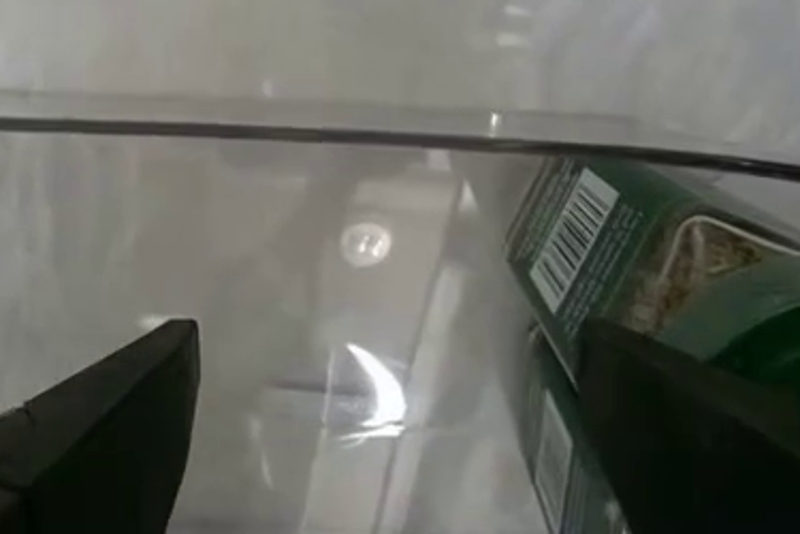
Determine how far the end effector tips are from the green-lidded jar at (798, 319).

6.0 centimetres

